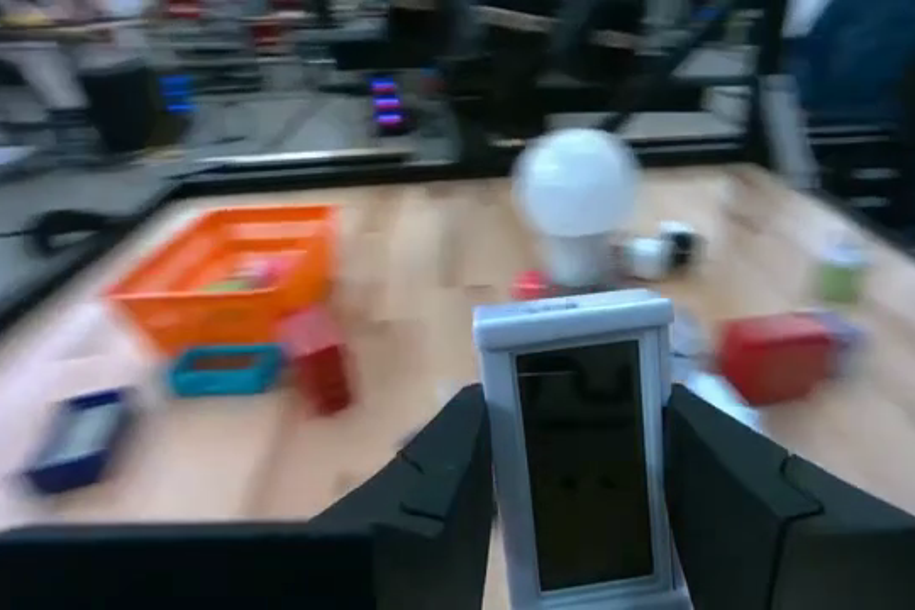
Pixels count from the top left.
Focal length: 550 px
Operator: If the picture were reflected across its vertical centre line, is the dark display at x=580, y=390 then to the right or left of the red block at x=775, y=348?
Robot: right
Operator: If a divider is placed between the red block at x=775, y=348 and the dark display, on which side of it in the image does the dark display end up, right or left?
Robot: left
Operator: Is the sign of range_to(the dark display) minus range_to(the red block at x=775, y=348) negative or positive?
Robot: negative
